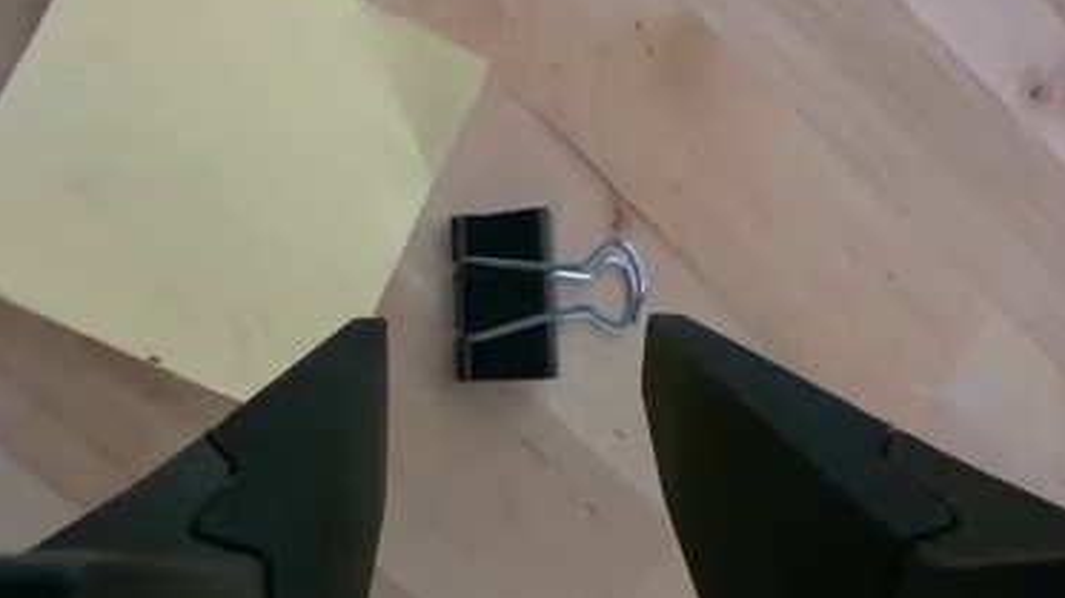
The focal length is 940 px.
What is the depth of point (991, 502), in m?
0.065
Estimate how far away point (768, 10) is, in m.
0.216
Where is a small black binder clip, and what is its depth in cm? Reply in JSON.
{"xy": [505, 270], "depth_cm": 18.0}
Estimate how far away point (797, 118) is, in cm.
21.3
